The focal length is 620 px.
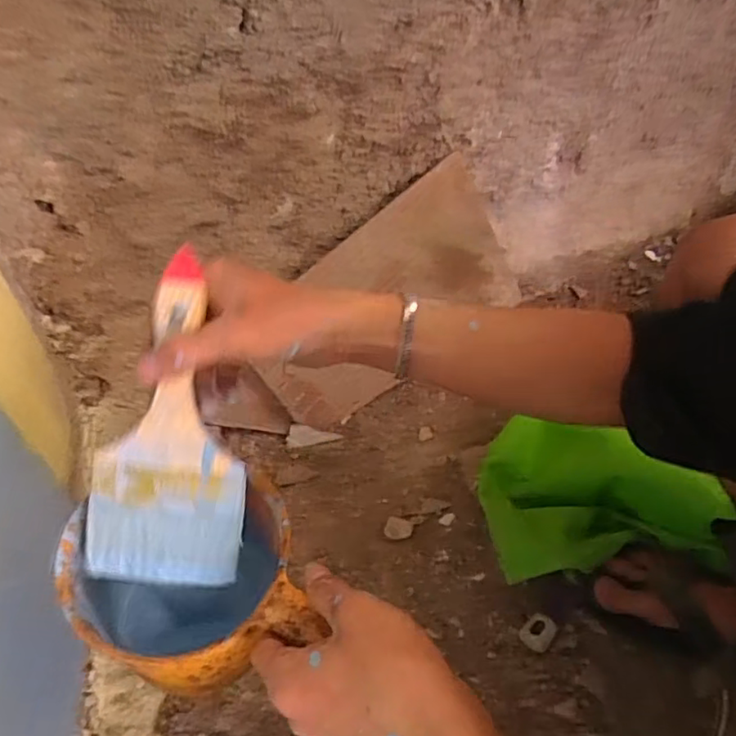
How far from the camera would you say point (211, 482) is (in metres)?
0.377

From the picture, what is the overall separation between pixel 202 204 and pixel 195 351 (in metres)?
0.421

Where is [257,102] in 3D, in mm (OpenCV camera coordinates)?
(-123, -294, 682)

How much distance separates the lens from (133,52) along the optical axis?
0.589 meters

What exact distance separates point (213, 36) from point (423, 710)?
0.619m

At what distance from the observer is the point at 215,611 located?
45.9 centimetres

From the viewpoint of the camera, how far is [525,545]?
0.659m

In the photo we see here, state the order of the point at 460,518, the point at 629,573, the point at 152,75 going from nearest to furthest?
1. the point at 152,75
2. the point at 629,573
3. the point at 460,518

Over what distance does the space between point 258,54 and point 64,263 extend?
316 mm

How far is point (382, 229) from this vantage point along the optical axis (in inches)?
32.36

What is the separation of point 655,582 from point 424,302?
492 millimetres

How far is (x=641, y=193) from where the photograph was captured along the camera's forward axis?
3.716 feet

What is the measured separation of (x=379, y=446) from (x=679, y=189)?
79.5cm

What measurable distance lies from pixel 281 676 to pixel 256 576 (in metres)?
0.158

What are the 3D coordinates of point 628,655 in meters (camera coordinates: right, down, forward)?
(0.287, 0.316, 0.677)

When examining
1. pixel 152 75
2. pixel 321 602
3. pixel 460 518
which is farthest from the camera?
pixel 460 518

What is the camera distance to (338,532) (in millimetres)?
773

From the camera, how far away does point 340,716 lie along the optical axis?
0.301m

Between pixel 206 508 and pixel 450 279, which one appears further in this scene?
pixel 450 279

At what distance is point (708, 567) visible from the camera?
0.685m

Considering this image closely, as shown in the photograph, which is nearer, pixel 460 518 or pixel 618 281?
pixel 460 518

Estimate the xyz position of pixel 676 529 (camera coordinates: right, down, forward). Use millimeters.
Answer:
(339, 177, 676)

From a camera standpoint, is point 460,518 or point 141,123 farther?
point 460,518
